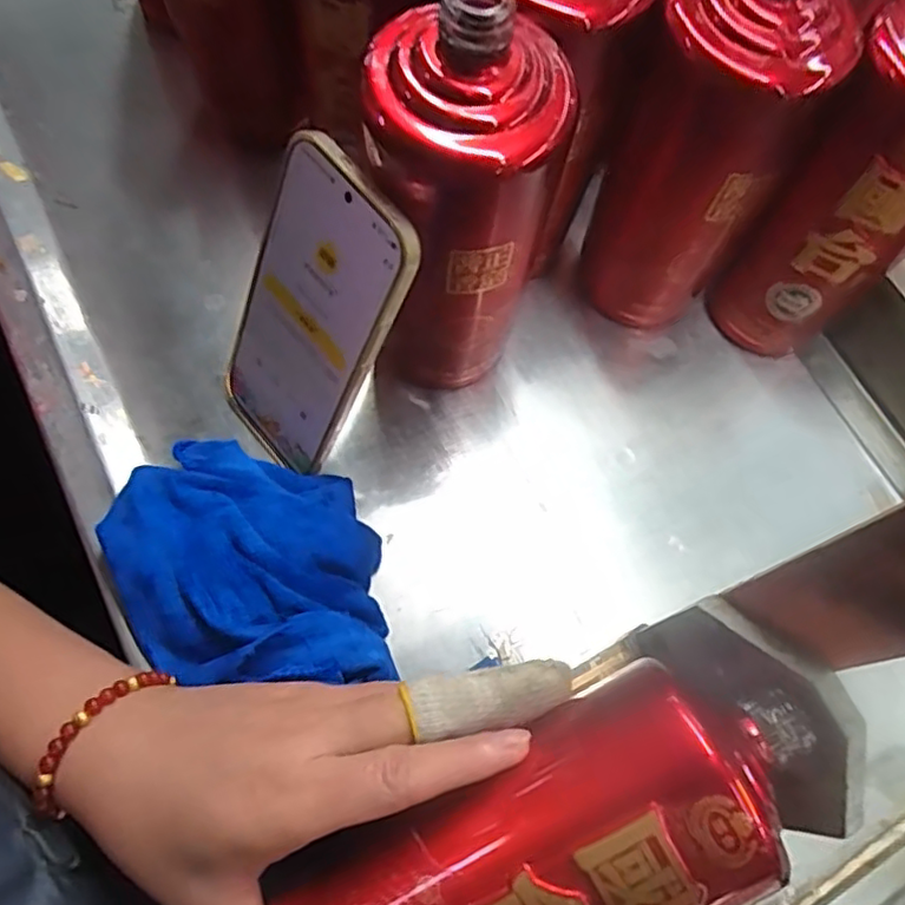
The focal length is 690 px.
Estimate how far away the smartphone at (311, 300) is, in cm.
32.4
